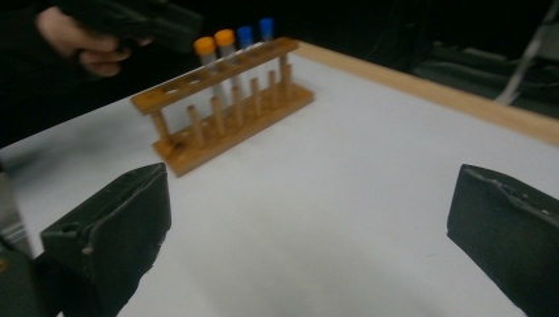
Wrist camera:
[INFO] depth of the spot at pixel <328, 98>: 0.458 meters
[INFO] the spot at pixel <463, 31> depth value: 1.868 meters
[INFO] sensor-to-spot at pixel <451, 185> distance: 0.311 meters
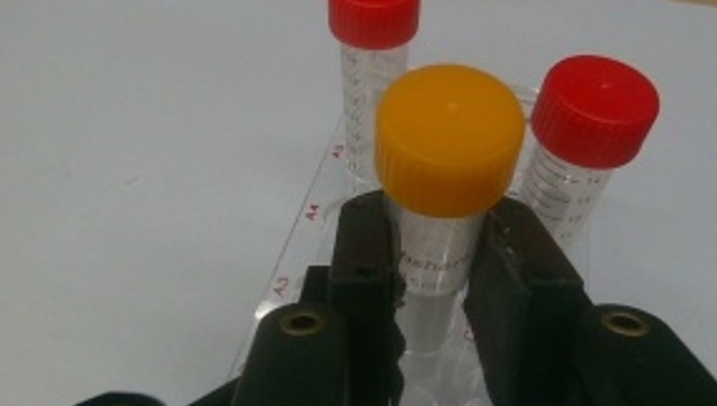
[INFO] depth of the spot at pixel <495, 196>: 0.064 meters
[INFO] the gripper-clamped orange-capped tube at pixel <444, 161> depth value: 0.057 meters
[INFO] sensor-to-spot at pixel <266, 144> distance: 0.265 meters
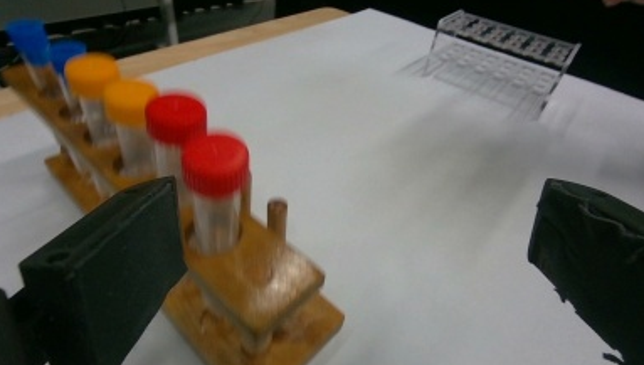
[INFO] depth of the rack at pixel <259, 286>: 0.133 meters
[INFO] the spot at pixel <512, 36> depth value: 0.444 meters
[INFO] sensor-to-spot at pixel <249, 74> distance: 0.443 meters
